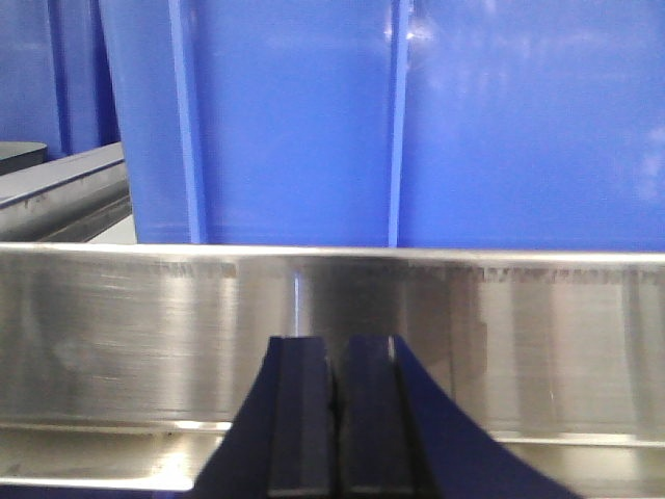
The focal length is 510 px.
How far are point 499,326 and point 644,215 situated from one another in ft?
0.228

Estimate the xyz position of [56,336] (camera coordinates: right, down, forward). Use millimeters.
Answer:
(-103, 39, 194)

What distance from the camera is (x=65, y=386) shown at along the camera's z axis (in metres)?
0.196

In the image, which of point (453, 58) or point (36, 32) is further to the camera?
point (36, 32)

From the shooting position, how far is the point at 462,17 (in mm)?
173

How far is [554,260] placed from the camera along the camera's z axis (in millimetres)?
192

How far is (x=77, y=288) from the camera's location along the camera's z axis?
0.193 meters

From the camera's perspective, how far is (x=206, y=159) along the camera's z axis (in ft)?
0.642

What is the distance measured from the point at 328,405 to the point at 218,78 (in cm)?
13.6

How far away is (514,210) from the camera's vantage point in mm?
198

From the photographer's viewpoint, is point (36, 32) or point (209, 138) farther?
point (36, 32)

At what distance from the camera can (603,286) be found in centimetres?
19.3

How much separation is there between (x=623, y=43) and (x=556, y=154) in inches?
1.65

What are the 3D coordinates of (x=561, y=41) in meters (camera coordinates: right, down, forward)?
(0.078, -0.065, 0.176)

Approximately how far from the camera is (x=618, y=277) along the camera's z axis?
19.2cm

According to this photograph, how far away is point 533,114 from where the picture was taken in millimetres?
186

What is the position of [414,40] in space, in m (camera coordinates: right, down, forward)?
(0.028, -0.066, 0.176)

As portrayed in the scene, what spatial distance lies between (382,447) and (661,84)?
0.168 meters

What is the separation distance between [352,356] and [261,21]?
0.413 ft

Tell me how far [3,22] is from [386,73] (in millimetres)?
372
